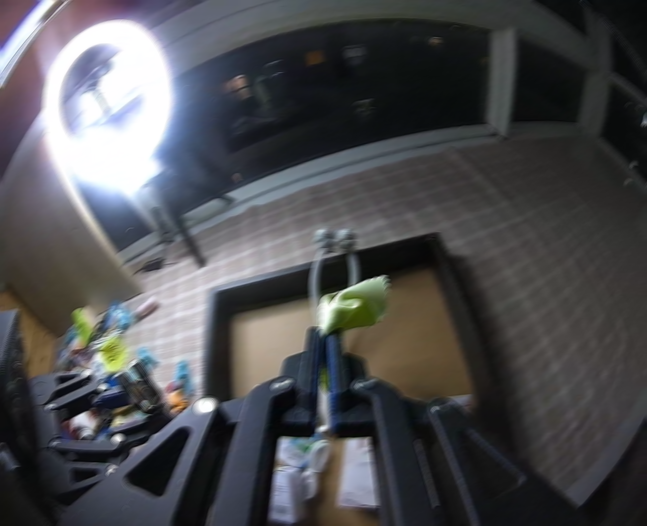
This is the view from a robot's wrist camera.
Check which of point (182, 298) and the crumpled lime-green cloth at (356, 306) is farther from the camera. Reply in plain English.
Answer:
Point (182, 298), it's more distant.
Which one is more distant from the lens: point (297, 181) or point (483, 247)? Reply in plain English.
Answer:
point (297, 181)
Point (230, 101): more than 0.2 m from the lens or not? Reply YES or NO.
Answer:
YES
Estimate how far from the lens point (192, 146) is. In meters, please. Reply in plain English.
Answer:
Roughly 0.381 m.
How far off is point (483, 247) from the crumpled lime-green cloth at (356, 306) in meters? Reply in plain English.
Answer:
Just about 0.297 m.
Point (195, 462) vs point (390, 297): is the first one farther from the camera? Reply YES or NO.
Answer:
NO
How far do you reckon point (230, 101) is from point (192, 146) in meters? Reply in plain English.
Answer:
That's roughly 0.111 m.
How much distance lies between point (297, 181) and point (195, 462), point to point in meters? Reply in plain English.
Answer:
It's about 0.496 m.
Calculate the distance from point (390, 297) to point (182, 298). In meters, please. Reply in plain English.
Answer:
Roughly 0.340 m.
